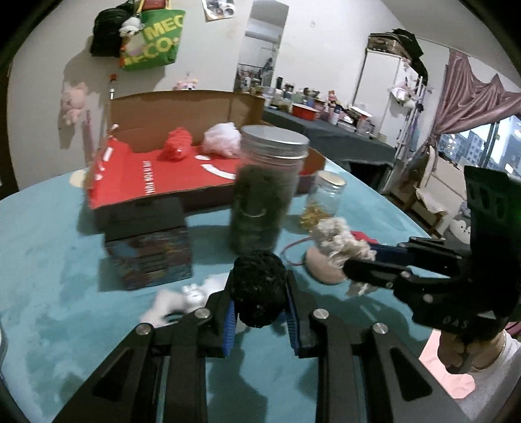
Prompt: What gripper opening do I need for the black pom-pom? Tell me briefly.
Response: The black pom-pom has a width of 28mm.

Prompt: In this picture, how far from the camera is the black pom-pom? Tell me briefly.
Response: The black pom-pom has a depth from the camera of 102mm.

